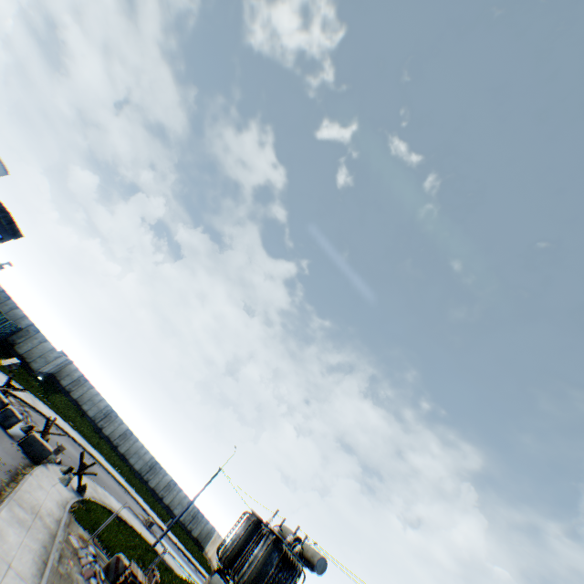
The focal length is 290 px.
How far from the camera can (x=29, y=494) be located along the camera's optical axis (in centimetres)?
1394

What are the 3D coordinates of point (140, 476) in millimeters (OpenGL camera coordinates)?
(-23661, -28951, -45750)

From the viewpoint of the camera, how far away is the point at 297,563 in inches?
578

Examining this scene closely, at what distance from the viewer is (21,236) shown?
72.2 feet

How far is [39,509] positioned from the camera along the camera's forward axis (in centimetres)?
1370

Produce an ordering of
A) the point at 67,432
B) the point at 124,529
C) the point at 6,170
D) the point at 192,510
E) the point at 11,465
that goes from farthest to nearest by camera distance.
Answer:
the point at 192,510 → the point at 6,170 → the point at 67,432 → the point at 124,529 → the point at 11,465

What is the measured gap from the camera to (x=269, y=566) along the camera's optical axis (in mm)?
14305

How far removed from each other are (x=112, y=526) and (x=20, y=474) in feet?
24.5

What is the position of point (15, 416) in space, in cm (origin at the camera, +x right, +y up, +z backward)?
(-1690, -762, -1788)

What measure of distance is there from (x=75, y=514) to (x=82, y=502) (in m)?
2.86

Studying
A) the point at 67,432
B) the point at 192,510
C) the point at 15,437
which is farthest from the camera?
the point at 192,510

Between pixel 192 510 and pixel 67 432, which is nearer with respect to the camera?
pixel 67 432

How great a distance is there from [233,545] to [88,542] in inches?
302

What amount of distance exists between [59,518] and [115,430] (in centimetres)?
3621

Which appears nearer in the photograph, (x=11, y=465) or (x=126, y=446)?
(x=11, y=465)

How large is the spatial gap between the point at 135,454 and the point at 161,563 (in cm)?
2780

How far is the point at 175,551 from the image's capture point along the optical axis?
32656mm

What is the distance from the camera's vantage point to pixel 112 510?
23203 millimetres

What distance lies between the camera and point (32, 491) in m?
14.4

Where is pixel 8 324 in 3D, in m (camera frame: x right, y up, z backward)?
(-28.78, -3.29, -29.66)

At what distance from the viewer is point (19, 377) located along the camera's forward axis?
2894 centimetres

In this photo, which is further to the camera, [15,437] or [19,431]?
[19,431]

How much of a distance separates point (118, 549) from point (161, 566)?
27.4 ft
